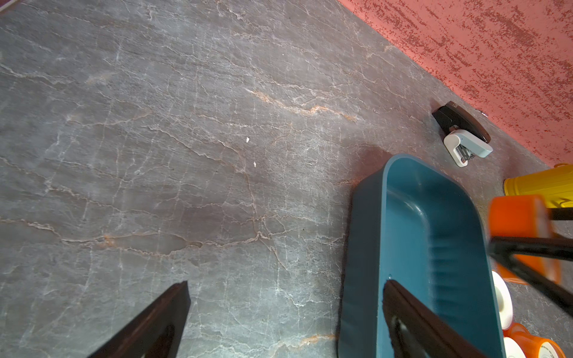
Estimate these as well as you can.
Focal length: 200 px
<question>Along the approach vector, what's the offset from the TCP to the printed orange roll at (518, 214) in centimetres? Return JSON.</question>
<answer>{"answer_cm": 6.5}</answer>
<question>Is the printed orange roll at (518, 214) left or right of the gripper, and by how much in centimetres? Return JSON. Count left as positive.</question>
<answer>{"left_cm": -18.2}</answer>
